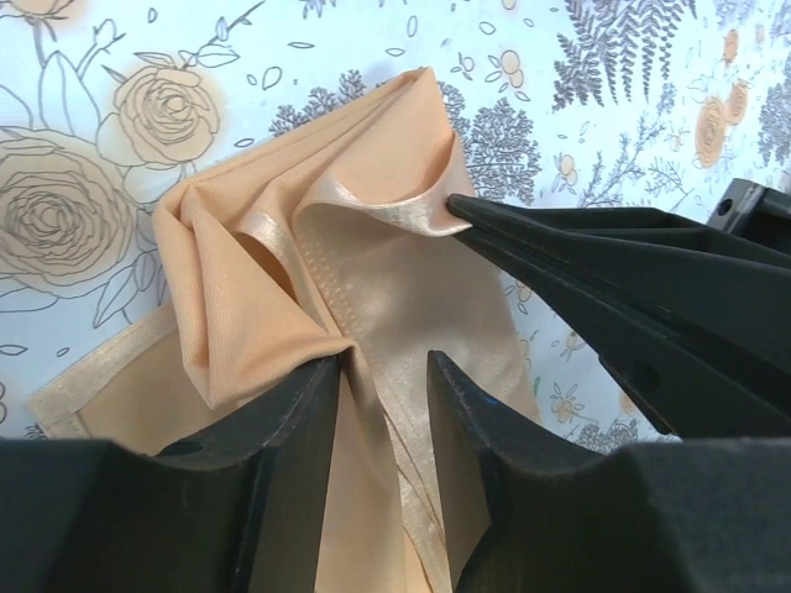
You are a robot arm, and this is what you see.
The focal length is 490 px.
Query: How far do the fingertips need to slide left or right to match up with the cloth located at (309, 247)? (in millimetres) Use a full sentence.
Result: Taken left-right from the claw, the cloth located at (309, 247) is located 24 mm to the left.
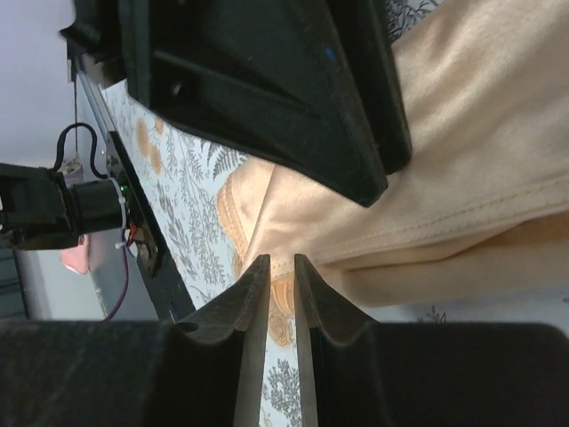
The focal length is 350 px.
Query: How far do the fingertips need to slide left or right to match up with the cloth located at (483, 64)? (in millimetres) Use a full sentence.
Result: Taken left-right from the claw, the cloth located at (483, 64) is located 58 mm to the right.
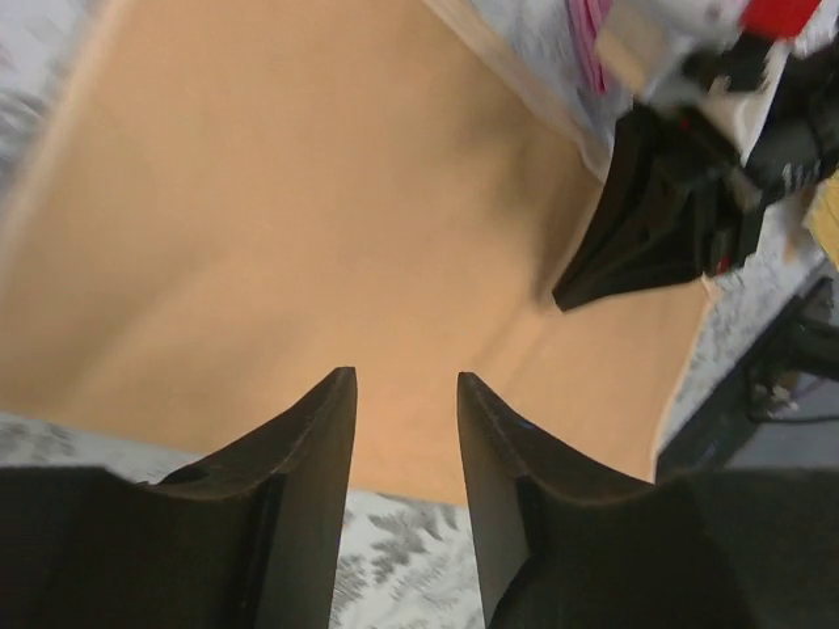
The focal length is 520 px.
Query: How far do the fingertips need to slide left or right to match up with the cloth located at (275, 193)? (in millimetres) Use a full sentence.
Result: Taken left-right from the claw, the cloth located at (275, 193) is located 57 mm to the left.
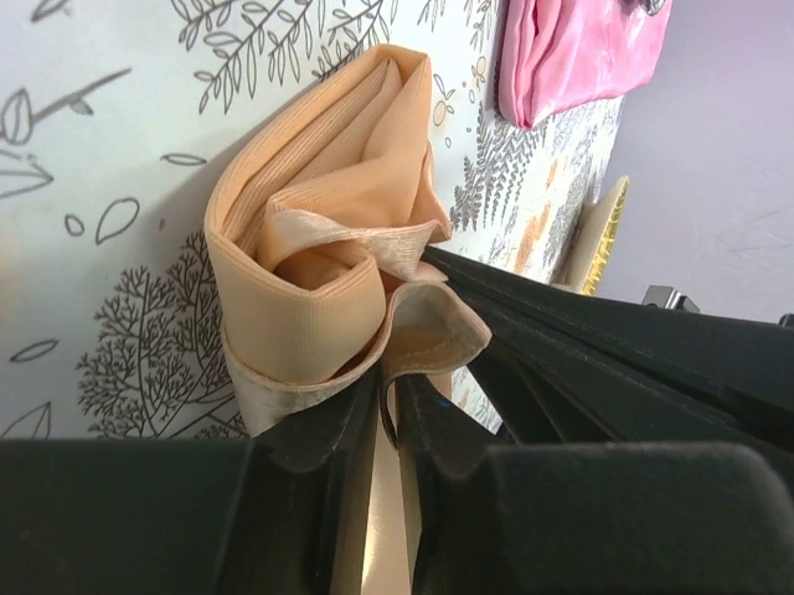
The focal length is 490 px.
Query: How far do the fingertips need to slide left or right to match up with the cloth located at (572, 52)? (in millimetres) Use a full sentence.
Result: Taken left-right from the claw, the cloth located at (572, 52) is located 72 mm to the right.
